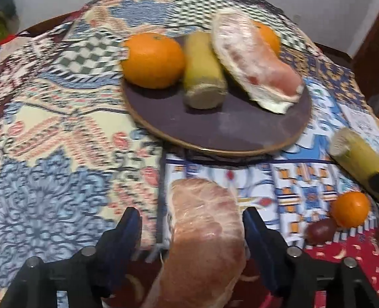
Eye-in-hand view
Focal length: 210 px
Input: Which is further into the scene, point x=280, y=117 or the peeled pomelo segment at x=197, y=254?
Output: Point x=280, y=117.
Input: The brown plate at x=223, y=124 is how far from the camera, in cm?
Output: 17.0 cm.
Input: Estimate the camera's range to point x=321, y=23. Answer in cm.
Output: 125.6 cm.
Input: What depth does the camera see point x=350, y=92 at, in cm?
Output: 25.3 cm.
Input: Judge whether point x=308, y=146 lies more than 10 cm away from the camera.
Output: Yes.
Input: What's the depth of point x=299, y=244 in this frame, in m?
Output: 0.118 m.
